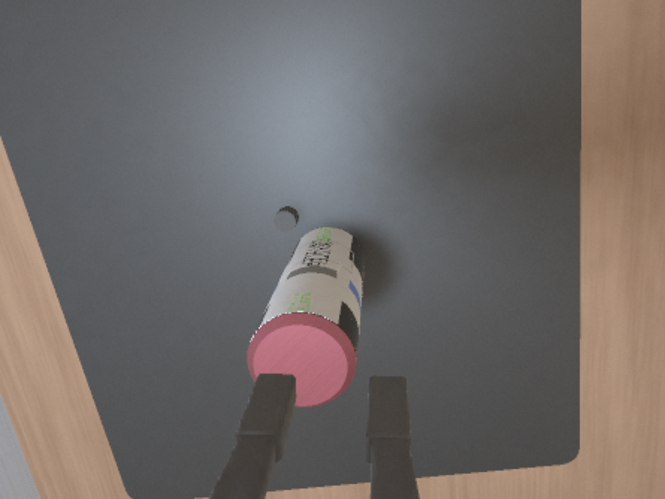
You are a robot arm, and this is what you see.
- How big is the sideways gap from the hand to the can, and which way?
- 1.9cm to the left.
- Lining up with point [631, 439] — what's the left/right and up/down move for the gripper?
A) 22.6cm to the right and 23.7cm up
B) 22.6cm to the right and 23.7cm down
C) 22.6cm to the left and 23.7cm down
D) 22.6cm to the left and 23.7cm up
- B) 22.6cm to the right and 23.7cm down
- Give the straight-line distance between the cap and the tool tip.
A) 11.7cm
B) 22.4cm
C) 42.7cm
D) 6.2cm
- B) 22.4cm
